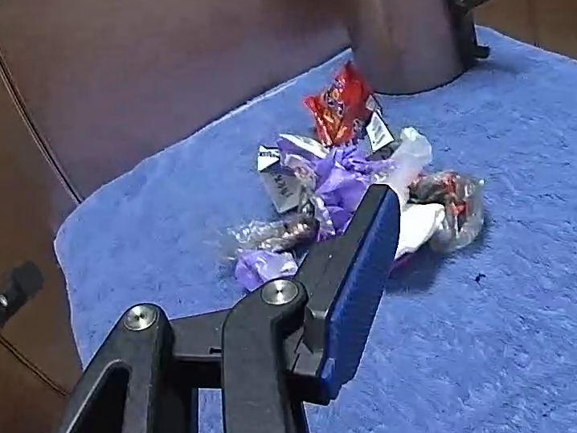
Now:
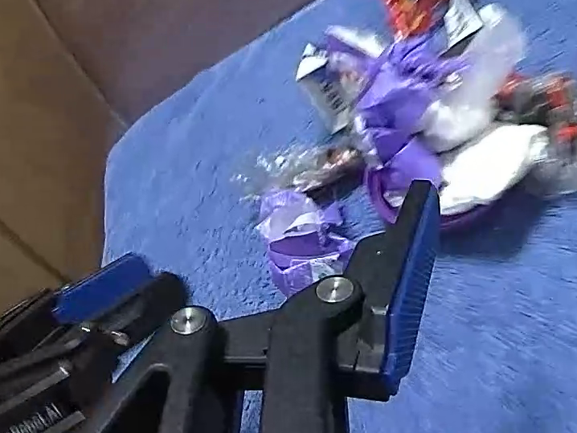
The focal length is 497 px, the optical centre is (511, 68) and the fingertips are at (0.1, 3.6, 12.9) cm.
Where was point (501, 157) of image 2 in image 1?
[417, 223]
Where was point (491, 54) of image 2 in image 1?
[411, 158]
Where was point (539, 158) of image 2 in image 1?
[440, 226]
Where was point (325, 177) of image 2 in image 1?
[286, 243]
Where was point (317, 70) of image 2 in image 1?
[271, 165]
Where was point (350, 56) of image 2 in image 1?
[300, 157]
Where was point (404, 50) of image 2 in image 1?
[344, 153]
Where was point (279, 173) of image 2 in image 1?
[247, 241]
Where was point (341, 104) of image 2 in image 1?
[288, 191]
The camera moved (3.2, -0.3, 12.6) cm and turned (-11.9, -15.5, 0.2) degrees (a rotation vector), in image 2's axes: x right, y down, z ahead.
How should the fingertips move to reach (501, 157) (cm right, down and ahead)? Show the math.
In image 1: (417, 223)
Lens distortion: too large to triangulate
Estimated depth ~ 21.9 cm
Right of the camera = (x - centre x) * depth / focal length = (501 - 511) * 21.9 / 497 = -0.4 cm
Down from the camera = (y - centre y) * depth / focal length = (157 - 68) * 21.9 / 497 = 3.9 cm
Offset = (right, down, depth) - fingertips = (-0.4, 3.9, 21.9) - (0.1, 3.6, 12.9) = (-0.5, 0.3, 9.0) cm
Would closing now pinch that exact spot? no
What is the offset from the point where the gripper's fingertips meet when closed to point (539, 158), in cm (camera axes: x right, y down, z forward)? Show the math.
In image 1: (440, 226)
Lens distortion: too large to triangulate
Estimated depth ~ 23.0 cm
Right of the camera = (x - centre x) * depth / focal length = (539 - 511) * 23.0 / 497 = 1.3 cm
Down from the camera = (y - centre y) * depth / focal length = (158 - 68) * 23.0 / 497 = 4.2 cm
Offset = (right, down, depth) - fingertips = (1.3, 4.2, 23.0) - (0.1, 3.6, 12.9) = (1.2, 0.6, 10.1) cm
Would closing now pinch that exact spot? no
